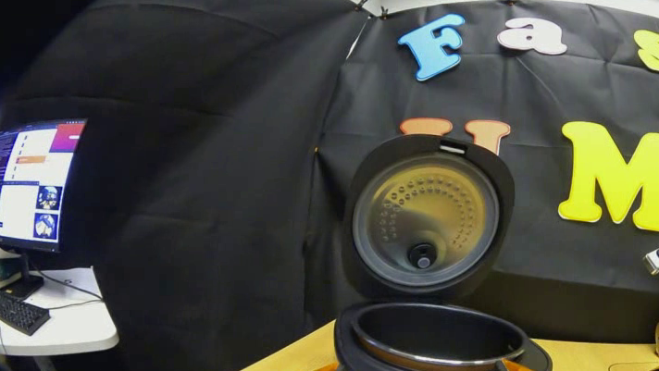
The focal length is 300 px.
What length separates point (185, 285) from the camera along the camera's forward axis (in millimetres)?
707

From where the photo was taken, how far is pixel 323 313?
2.763 ft

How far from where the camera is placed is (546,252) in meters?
0.524

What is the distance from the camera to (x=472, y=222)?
34.2cm

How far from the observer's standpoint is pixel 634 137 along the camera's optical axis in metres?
0.440

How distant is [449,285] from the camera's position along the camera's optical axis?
13.34 inches

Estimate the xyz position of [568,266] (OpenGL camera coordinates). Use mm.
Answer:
(534, -190, -482)

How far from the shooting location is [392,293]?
34.0 centimetres

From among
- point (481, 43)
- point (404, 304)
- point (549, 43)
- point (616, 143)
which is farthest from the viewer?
point (481, 43)

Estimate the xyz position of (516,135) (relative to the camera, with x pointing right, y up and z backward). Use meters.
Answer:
(0.467, 0.173, -0.654)

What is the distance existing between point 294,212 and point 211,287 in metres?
0.351

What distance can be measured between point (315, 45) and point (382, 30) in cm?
28.2

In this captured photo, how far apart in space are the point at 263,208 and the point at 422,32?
87.4 cm

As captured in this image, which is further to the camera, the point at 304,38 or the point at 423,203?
the point at 304,38

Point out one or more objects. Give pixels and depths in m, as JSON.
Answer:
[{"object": "dark pot", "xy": [435, 337], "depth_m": 0.308}]

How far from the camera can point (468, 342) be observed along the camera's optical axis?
0.283 m

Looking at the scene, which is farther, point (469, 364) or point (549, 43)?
point (549, 43)

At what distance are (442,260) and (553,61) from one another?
2.537 feet
